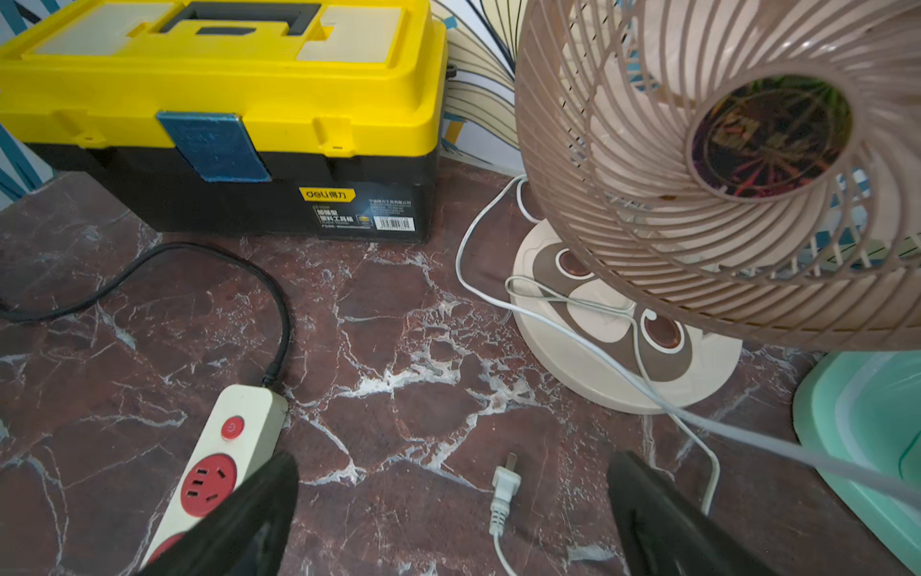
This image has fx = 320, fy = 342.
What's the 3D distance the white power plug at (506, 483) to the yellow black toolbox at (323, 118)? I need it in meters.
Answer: 0.289 metres.
